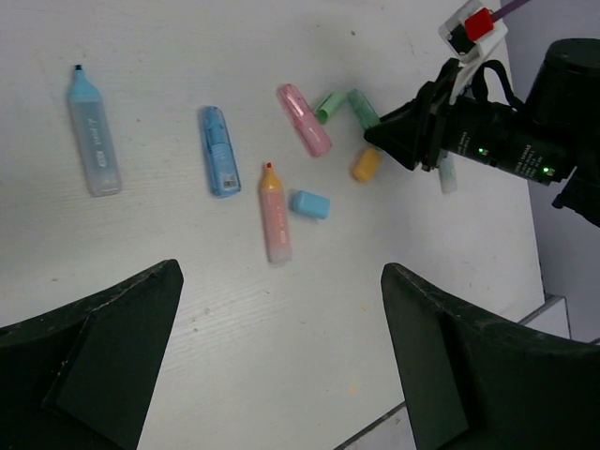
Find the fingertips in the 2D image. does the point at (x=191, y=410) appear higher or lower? The point at (x=191, y=410) is lower in the 2D image.
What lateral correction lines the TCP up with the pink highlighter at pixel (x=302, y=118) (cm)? 1.3 cm to the right, more or less.
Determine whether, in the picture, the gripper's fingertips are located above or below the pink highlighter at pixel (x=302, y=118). The gripper's fingertips appear below the pink highlighter at pixel (x=302, y=118) in the picture.
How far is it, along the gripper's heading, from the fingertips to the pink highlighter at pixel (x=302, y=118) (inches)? 10.3 in more.
